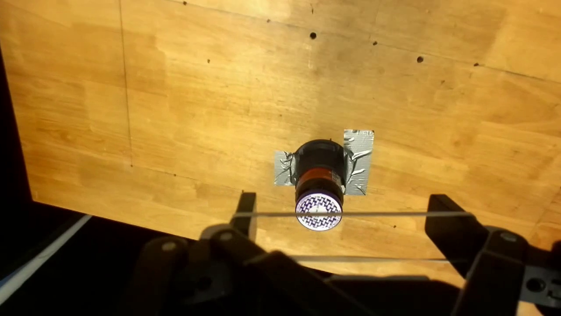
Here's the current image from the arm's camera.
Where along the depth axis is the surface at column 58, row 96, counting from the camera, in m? 0.579 m
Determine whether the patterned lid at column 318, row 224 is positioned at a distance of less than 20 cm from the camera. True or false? false
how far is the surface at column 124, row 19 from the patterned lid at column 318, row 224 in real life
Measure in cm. 43.3 cm
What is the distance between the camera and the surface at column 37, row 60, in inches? 21.9 in
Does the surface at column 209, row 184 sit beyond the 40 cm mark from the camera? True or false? true
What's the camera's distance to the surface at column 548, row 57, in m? 0.444 m
